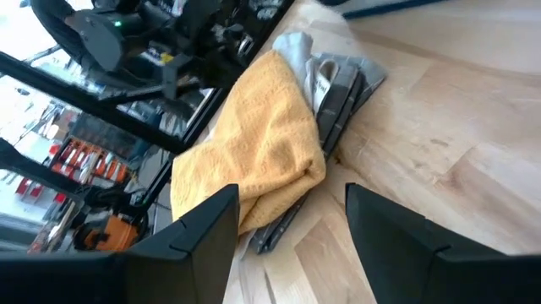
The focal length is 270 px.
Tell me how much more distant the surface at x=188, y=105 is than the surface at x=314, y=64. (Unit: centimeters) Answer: Approx. 43 cm
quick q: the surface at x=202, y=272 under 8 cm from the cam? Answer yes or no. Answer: Yes
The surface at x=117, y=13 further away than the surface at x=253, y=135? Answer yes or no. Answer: Yes
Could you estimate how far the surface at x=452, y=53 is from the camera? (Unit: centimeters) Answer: Approx. 24 cm
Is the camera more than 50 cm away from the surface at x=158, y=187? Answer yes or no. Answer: Yes
